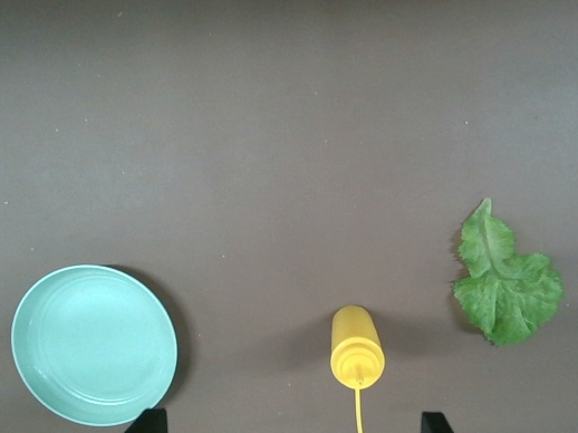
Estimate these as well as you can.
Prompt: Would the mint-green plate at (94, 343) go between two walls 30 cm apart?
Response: yes

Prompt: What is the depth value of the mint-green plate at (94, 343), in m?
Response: around 0.528 m

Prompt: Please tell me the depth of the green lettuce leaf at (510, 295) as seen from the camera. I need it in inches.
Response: around 19.8 in

